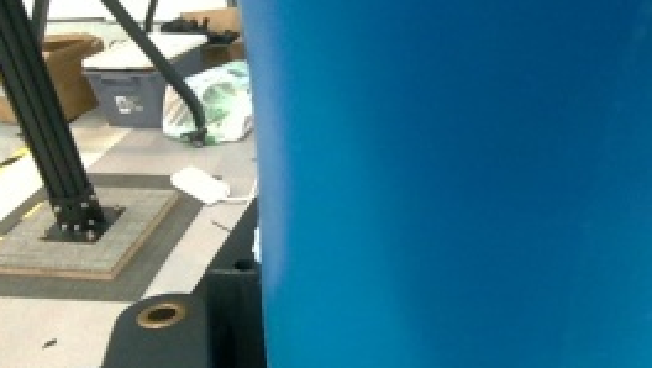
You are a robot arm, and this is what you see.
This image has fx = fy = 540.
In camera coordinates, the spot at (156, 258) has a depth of 1.6 metres.
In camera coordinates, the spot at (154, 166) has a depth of 2.0 metres.
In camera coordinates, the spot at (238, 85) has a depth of 2.2 metres.
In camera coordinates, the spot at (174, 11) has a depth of 3.4 metres.
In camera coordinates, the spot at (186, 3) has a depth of 3.4 metres.
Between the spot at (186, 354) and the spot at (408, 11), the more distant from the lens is the spot at (186, 354).
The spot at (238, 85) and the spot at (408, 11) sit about 2.2 metres from each other.
